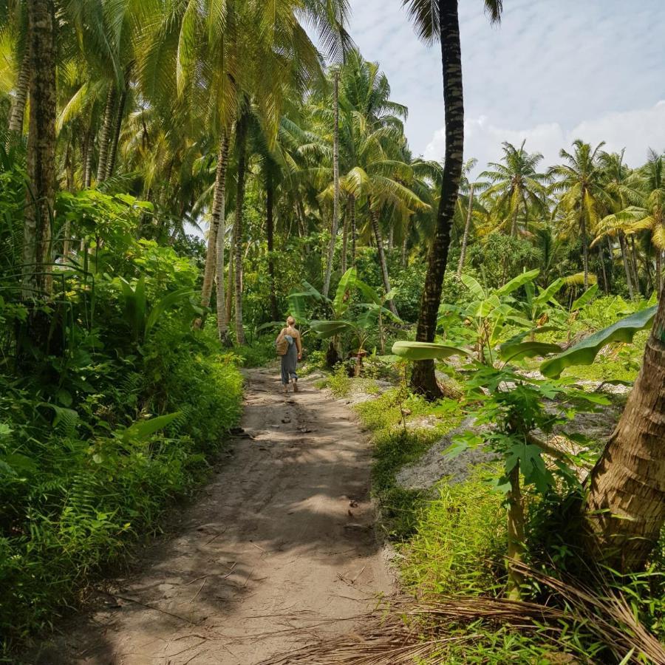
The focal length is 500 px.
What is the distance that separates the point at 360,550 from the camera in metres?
4.09

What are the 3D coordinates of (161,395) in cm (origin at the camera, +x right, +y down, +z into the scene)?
(-208, 77, 610)

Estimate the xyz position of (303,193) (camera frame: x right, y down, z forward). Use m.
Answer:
(-1.64, -7.82, 28.20)

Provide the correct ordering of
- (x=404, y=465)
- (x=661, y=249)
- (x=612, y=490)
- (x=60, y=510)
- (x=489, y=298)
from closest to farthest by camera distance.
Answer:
1. (x=612, y=490)
2. (x=60, y=510)
3. (x=489, y=298)
4. (x=404, y=465)
5. (x=661, y=249)

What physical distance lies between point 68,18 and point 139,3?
265 cm

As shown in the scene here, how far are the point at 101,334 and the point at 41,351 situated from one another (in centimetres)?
104

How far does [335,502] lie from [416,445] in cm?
152

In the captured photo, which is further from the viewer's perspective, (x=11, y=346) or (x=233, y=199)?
(x=233, y=199)

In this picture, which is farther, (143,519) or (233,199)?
(233,199)

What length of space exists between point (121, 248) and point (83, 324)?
1.17 meters

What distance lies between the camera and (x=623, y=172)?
3928 cm

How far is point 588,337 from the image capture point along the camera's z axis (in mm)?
2979

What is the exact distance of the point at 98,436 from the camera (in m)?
4.61

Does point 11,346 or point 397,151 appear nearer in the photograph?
point 11,346

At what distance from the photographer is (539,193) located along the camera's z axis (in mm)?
37906

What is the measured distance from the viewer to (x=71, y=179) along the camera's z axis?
22.3 metres

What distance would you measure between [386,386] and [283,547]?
6677 mm

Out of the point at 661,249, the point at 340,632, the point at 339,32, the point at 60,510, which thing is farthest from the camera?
the point at 661,249

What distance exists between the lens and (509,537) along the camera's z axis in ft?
9.37

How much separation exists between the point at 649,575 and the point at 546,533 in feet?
1.62

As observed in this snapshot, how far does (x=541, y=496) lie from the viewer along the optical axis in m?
2.86

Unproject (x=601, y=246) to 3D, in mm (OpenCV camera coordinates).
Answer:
(22660, -7242, 42281)

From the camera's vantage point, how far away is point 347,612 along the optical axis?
10.5 ft
